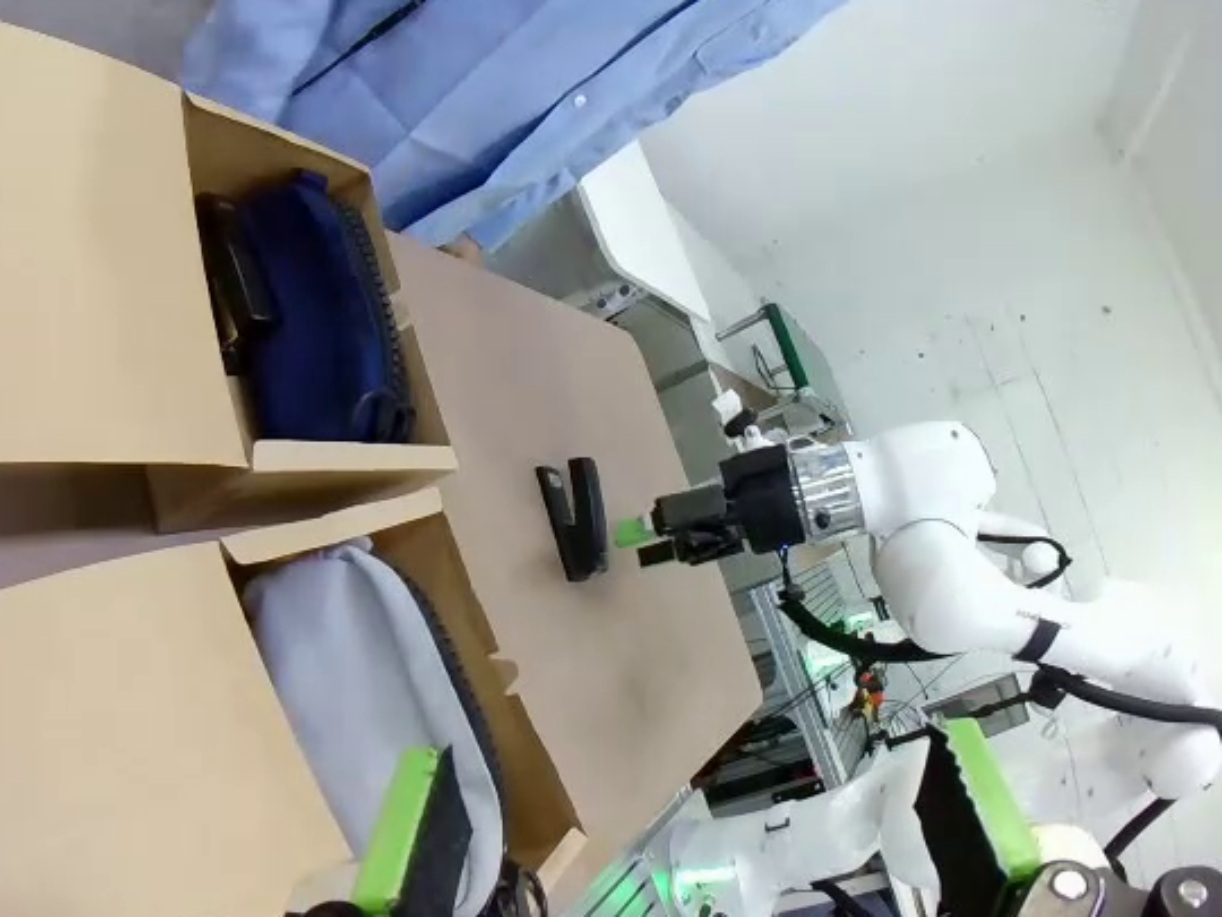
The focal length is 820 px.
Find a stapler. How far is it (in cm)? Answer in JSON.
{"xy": [580, 519], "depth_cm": 79.0}
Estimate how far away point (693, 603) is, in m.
1.066
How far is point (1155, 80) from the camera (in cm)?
244.3
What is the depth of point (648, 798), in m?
0.776
